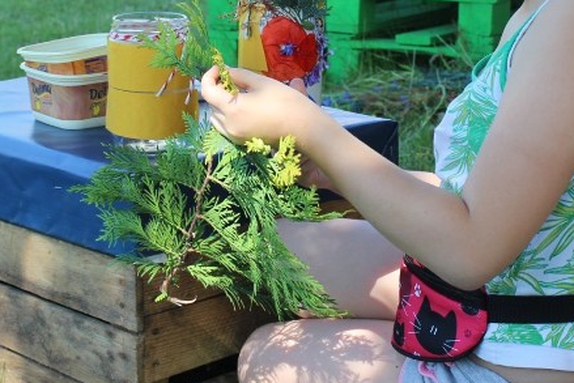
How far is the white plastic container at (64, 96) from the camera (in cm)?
214.5
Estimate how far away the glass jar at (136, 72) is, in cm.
199.0
